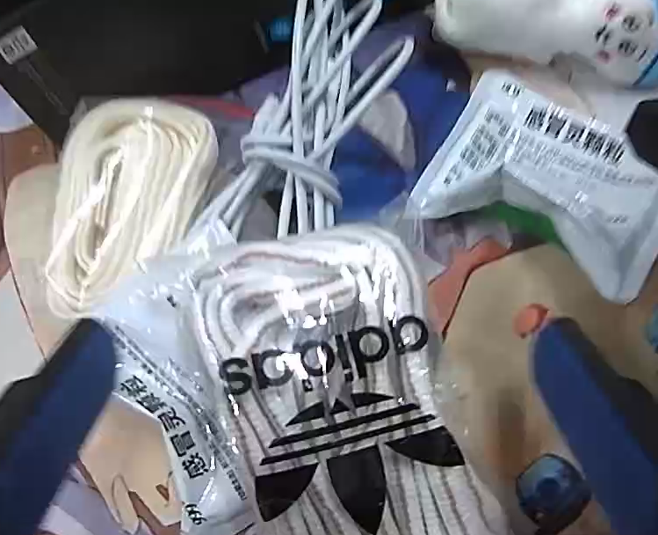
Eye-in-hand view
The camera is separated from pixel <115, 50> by 164mm.
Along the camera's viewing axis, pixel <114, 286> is 149mm out.
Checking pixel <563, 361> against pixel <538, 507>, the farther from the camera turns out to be pixel <538, 507>.
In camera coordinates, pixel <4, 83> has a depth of 156mm.
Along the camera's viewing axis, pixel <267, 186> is 158mm out.
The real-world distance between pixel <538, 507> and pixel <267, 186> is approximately 119mm.
